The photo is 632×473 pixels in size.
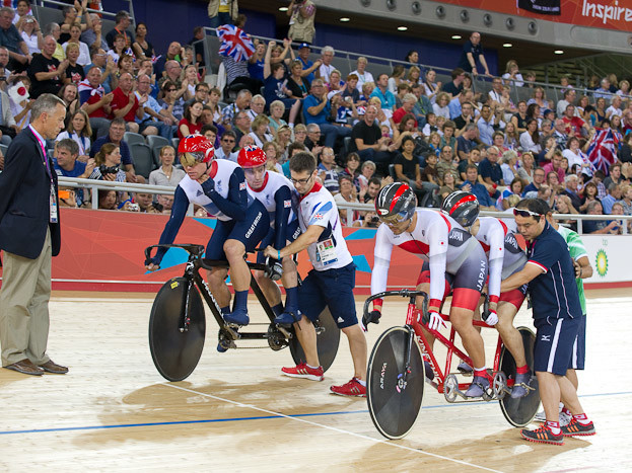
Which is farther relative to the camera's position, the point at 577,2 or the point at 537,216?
the point at 577,2

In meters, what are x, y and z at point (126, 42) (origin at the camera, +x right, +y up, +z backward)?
(-2.82, 2.89, -12.04)

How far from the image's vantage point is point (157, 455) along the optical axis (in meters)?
3.94

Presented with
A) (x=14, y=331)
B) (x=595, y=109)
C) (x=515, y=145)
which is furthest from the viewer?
(x=595, y=109)

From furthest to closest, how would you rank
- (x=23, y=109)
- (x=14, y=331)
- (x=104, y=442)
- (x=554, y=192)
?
(x=554, y=192), (x=23, y=109), (x=14, y=331), (x=104, y=442)

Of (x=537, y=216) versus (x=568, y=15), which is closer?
(x=537, y=216)

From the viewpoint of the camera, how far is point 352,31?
2083 centimetres

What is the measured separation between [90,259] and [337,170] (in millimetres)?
4559

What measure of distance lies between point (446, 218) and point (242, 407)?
174 cm

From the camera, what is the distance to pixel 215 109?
11505 millimetres

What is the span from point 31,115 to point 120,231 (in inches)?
147

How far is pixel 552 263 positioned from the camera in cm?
476

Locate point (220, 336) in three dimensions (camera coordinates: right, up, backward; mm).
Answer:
(-691, -728, -5861)

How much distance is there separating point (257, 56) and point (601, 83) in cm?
1297

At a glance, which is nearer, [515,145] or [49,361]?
[49,361]

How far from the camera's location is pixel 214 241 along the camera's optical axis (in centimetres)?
601

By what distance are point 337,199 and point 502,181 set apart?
4.47m

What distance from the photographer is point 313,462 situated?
156 inches

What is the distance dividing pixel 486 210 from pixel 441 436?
26.6 ft

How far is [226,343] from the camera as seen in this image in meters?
5.82

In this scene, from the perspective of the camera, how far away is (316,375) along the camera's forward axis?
612 cm

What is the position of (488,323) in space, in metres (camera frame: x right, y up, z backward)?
(1.02, -0.51, -4.74)

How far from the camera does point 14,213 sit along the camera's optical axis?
5381 mm
